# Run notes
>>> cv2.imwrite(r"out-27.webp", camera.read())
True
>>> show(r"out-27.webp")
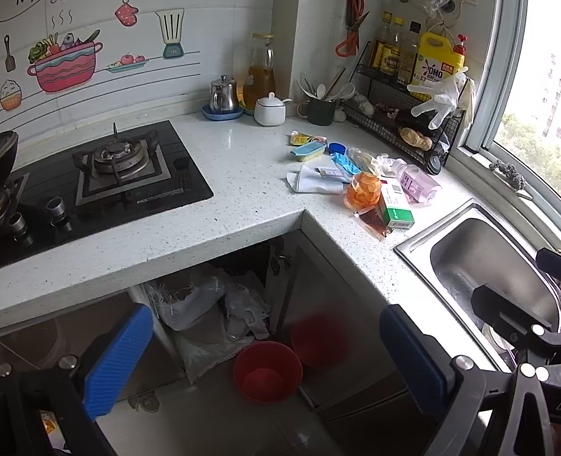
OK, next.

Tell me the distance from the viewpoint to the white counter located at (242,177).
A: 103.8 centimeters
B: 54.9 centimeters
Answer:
B
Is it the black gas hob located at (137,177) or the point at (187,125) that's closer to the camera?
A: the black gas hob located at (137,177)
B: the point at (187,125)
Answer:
A
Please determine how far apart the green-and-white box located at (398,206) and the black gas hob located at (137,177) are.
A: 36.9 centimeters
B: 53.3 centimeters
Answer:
B
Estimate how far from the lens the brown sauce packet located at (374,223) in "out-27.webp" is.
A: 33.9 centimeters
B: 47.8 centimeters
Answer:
B
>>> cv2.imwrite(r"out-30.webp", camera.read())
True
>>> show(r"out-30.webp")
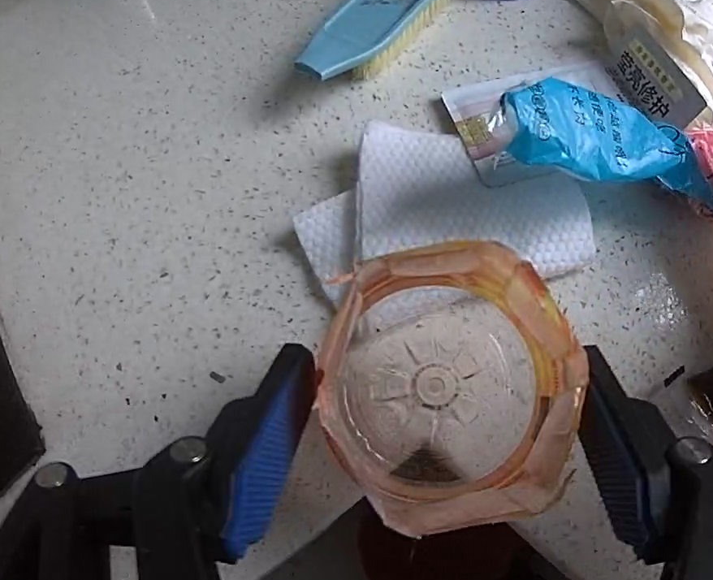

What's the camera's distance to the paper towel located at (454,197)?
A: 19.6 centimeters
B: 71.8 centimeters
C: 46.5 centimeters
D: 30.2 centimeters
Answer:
A
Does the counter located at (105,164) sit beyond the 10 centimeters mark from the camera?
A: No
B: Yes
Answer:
B
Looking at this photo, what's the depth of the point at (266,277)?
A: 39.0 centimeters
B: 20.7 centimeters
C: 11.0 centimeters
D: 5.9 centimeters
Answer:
B
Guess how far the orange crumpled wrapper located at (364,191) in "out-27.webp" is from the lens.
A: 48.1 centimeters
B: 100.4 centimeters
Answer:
A
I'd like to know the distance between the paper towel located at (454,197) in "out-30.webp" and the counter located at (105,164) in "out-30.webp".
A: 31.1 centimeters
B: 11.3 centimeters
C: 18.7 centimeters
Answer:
C
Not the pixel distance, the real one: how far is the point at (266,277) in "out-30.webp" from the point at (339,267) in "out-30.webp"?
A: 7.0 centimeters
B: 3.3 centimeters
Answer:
B
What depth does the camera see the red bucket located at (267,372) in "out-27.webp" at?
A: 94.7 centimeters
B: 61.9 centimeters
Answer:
A
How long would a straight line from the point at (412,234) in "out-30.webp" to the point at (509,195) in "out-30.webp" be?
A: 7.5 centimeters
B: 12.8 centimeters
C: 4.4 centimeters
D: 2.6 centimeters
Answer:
C
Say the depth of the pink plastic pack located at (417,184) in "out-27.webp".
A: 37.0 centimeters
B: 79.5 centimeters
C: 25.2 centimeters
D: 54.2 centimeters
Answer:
D
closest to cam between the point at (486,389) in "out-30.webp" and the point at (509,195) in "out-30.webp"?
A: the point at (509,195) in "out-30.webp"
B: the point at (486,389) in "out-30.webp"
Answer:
B
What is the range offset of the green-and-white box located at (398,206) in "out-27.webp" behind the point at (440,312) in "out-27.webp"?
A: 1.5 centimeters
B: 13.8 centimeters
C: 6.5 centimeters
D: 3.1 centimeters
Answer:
B
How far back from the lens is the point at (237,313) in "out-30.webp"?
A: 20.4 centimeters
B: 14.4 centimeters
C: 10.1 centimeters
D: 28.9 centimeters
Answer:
A
